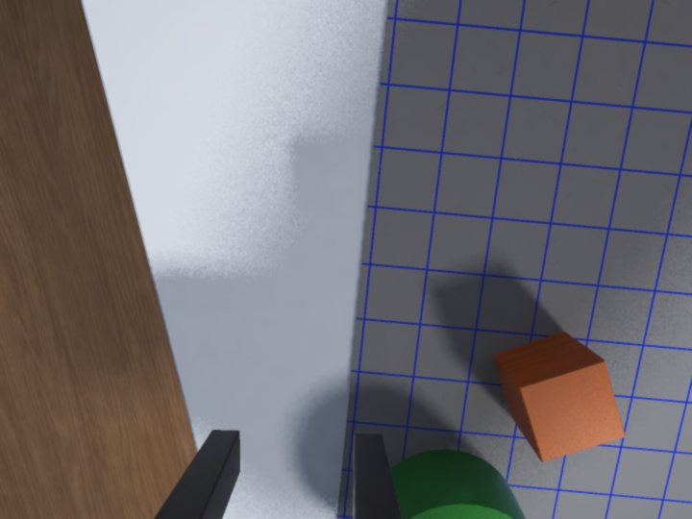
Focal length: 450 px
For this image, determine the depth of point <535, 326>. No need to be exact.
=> 26 centimeters
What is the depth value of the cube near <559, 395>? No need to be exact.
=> 22 centimeters
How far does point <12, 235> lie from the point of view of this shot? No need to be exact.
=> 108 centimeters
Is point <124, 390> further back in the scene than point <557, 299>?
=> yes
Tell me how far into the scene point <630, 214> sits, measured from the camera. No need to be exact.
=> 25 centimeters
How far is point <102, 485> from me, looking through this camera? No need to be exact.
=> 119 centimeters
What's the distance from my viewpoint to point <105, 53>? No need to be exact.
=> 24 centimeters
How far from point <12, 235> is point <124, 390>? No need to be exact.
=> 46 centimeters
